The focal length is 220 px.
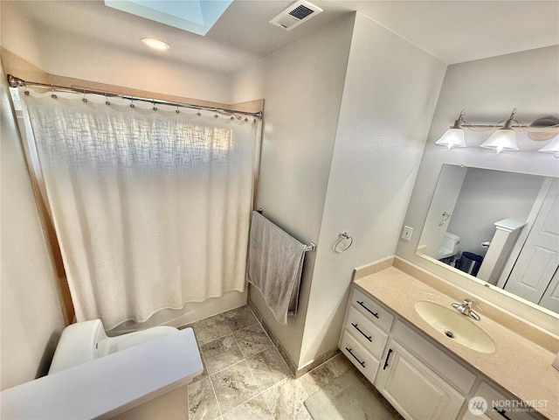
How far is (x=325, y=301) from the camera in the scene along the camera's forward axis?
5.03 feet

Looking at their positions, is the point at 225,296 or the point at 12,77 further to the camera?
the point at 225,296

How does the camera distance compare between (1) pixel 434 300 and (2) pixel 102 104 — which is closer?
(2) pixel 102 104

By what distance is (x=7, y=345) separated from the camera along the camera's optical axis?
31.6 inches

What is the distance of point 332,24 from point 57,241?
1988 millimetres

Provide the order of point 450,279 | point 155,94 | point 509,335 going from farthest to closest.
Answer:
1. point 155,94
2. point 450,279
3. point 509,335

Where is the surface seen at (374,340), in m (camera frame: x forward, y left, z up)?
(1.49, -0.65, -0.90)

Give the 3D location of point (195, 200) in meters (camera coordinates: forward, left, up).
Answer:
(1.65, 0.64, 0.07)

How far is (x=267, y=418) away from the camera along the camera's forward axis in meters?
1.39

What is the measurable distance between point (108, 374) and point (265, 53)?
200 cm

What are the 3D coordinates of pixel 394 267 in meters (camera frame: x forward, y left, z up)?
(1.82, -0.97, -0.48)

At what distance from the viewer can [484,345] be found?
1.24m

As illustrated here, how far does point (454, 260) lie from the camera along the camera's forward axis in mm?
1521

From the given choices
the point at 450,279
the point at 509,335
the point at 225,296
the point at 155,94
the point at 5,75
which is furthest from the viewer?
the point at 225,296

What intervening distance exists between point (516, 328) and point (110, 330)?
272cm

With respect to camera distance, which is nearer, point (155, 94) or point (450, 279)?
point (450, 279)

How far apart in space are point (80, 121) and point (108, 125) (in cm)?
12

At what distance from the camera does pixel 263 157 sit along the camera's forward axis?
1.82m

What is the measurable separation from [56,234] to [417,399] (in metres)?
2.33

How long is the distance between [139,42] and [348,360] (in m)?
2.91

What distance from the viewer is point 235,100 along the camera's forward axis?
6.85ft

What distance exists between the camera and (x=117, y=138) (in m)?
1.28

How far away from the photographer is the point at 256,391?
1545 millimetres
